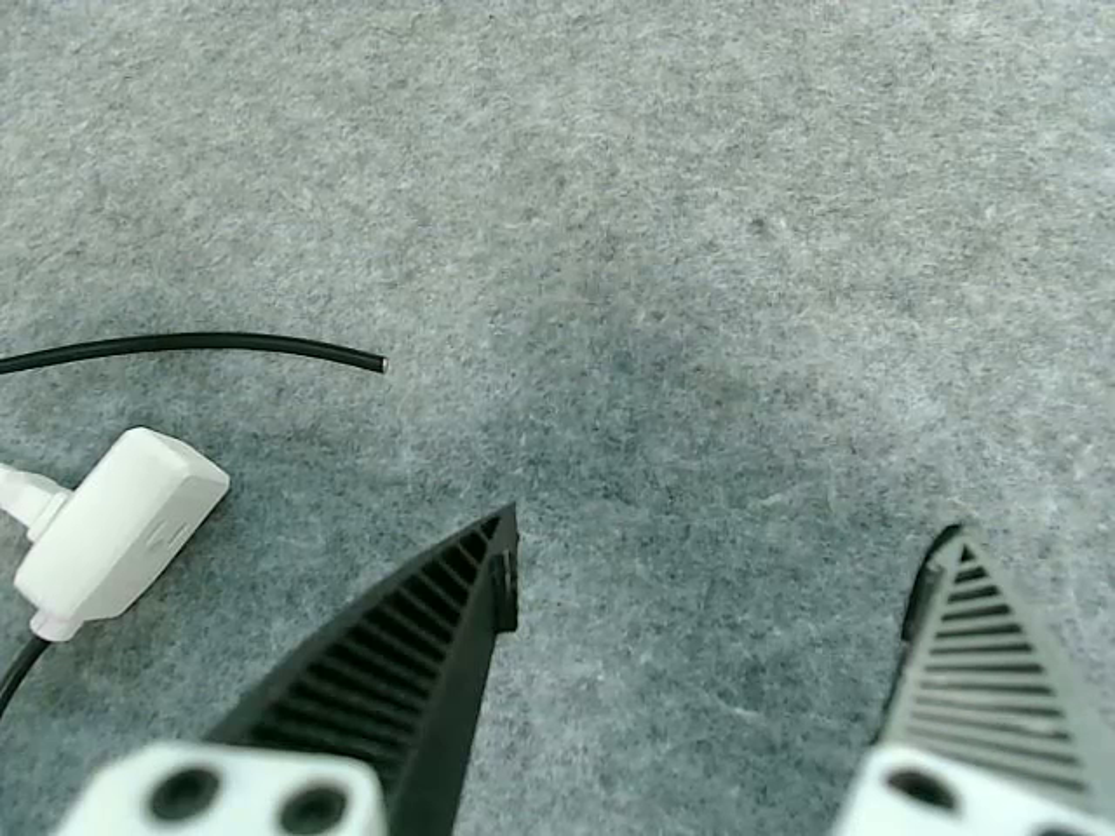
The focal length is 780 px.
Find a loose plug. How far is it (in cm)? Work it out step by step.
Position in the image: (121, 521)
Opposite edges: (66, 501), (158, 576)
Size in the image = √((158 - 66)² + (576 - 501)²) = 119 px
Physical size ≈ 3.1 cm
Distance from the camera = focal length × physical size / size in the image = 780 × 3.1 / 119 = 20.3 cm
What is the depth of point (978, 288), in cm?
23.0
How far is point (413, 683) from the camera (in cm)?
9.5
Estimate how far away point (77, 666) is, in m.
0.208
